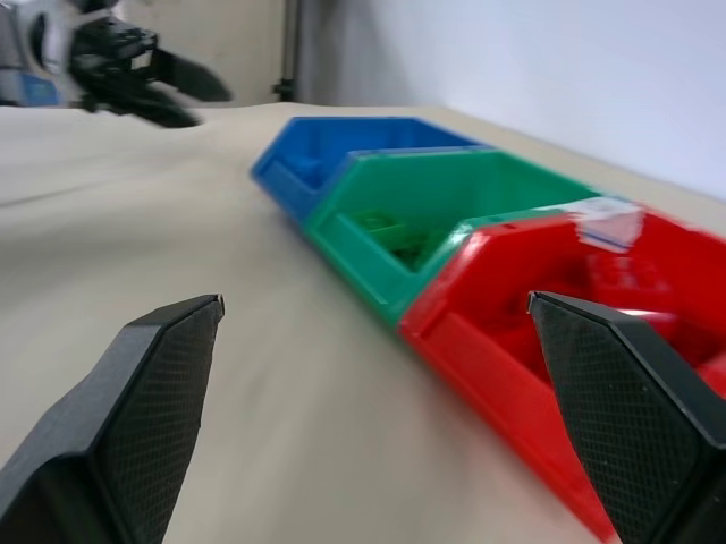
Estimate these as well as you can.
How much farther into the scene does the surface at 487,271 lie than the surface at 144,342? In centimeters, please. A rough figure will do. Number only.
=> 15
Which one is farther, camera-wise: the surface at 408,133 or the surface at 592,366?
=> surface at 408,133
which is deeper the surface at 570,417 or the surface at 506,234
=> surface at 506,234
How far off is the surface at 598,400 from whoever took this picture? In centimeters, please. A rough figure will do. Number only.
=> 8
